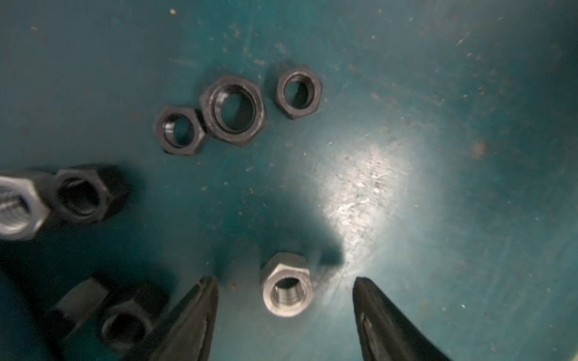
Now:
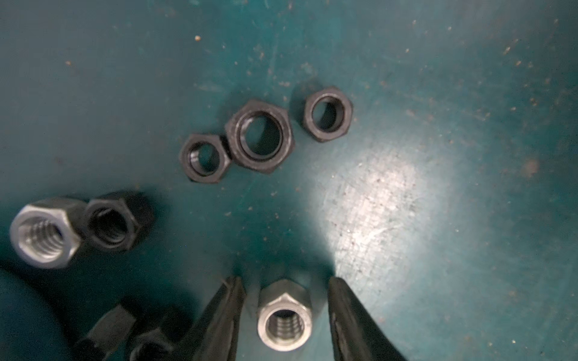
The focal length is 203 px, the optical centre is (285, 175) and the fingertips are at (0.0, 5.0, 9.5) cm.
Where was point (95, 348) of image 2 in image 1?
[65, 318]
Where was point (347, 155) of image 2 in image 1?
[318, 134]
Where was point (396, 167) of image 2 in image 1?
[363, 146]
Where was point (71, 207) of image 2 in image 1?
[38, 177]
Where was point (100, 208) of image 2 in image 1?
[70, 179]
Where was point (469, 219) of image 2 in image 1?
[427, 196]
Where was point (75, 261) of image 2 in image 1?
[43, 233]
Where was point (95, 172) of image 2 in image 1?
[65, 144]
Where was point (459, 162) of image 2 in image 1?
[419, 143]
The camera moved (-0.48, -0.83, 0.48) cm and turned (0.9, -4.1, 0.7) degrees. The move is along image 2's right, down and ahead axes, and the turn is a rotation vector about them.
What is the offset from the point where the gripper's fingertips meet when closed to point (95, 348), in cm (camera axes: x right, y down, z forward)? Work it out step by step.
In image 1: (65, 318)
Lens distortion: small
Corrected for the turn = (65, 318) rotated by (-0.9, 4.1, -0.7) degrees = (94, 315)
Parallax in y = 315 - 348 = -33 px
Pixels from centre = 315 - 175 = 140 px
Depth = (focal length * move down - pixels from centre * move ahead) / parallax = (203 * (-0.83) - 140 * 0.48) / (-33) = (-168.49 - 67.2) / (-33) = -235.69 / (-33) = 7.1 cm
Right of the camera: about -6.7 cm
Down from the camera: about 5.7 cm
Offset = (right, down, depth) - fingertips = (-6.7, 5.7, 7.1) - (0.0, 5.0, 9.5) = (-6.7, 0.7, -2.4) cm
Between the fingers? no
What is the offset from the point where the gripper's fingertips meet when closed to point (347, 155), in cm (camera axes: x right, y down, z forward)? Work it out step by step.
In image 1: (318, 134)
Lens distortion: small
Corrected for the turn = (318, 134) rotated by (-0.9, 4.1, -0.7) degrees = (332, 136)
Parallax in y = 136 - 155 = -19 px
Pixels from centre = 136 - 175 = -39 px
Depth = (focal length * move down - pixels from centre * move ahead) / parallax = (203 * (-0.83) - (-39) * 0.48) / (-19) = (-168.49 - (-18.72)) / (-19) = -149.77 / (-19) = 7.9 cm
Right of the camera = (x - centre x) * depth / focal length = (347 - 285) * 7.9 / 203 = 2.4 cm
Down from the camera = (y - centre y) * depth / focal length = (155 - 175) * 7.9 / 203 = -0.8 cm
Offset = (right, down, depth) - fingertips = (2.4, -0.8, 7.9) - (0.0, 5.0, 9.5) = (2.4, -5.8, -1.6) cm
Between the fingers? no
